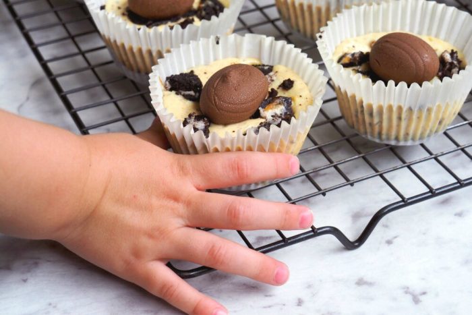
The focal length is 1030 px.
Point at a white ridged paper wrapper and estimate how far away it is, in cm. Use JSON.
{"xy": [239, 50], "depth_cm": 45.4}
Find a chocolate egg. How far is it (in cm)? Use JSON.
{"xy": [403, 59], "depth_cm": 42.5}
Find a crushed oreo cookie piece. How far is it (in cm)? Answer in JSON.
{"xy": [185, 85], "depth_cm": 43.1}
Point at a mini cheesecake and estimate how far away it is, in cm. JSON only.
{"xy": [264, 110], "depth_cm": 41.7}
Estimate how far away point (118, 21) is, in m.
0.470
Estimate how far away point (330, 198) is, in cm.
42.6
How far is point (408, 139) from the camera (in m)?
0.439
